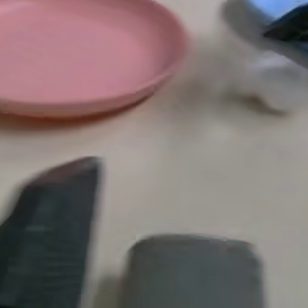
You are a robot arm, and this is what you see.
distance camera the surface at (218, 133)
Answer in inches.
About 12.2 in.
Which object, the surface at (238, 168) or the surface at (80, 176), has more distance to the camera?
The surface at (238, 168).
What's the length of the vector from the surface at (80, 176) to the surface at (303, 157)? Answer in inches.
About 9.0 in.
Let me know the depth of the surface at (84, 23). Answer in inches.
About 16.3 in.
